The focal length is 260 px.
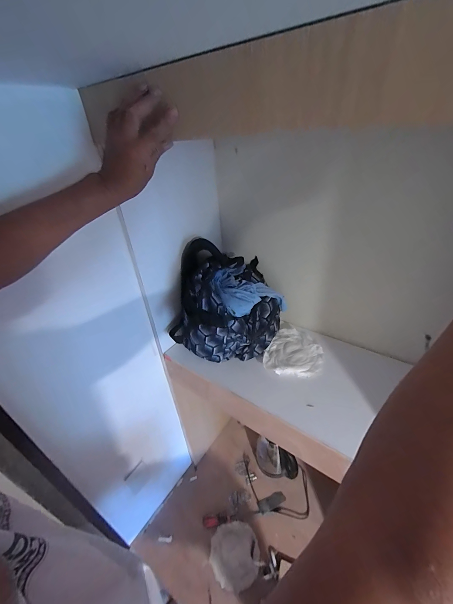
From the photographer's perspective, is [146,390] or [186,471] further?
[186,471]

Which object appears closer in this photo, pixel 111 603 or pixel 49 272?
pixel 111 603

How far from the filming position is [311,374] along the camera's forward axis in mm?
667

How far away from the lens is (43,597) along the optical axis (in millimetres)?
237

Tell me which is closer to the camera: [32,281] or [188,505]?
[32,281]

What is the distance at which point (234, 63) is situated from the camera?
0.275 m

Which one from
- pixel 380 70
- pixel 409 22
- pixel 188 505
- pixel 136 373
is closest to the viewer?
pixel 409 22

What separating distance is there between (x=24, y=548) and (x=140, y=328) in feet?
1.577

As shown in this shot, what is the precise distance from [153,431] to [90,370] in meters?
0.400

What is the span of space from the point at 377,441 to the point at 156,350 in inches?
25.17

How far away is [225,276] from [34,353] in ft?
1.593

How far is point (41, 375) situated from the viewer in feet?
1.698

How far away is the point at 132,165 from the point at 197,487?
1216 millimetres

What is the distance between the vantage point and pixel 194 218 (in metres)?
0.641

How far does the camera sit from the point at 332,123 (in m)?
0.254

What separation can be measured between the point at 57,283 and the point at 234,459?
105.9 centimetres

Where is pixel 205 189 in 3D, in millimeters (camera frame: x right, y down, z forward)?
(-51, -275, 628)

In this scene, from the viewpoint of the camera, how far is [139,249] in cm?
56.8

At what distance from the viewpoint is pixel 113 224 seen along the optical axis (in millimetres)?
476

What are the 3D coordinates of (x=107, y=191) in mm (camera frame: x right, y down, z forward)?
(-178, -166, 386)

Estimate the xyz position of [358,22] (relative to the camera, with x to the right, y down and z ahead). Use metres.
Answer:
(0.108, -0.228, 0.209)

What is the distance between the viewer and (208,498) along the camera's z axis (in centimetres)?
105.9

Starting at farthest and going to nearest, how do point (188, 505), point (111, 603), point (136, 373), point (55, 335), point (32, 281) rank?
point (188, 505), point (136, 373), point (55, 335), point (32, 281), point (111, 603)
